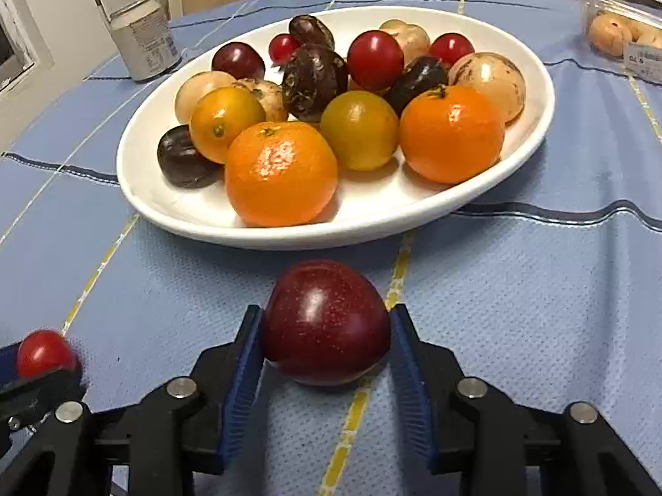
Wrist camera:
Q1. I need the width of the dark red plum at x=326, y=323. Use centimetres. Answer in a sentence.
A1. A gripper closing on the dark red plum at x=326, y=323 needs an opening of about 3.9 centimetres.

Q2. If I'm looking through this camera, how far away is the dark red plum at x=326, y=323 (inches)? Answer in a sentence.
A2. The distance from the camera to the dark red plum at x=326, y=323 is 4.1 inches.

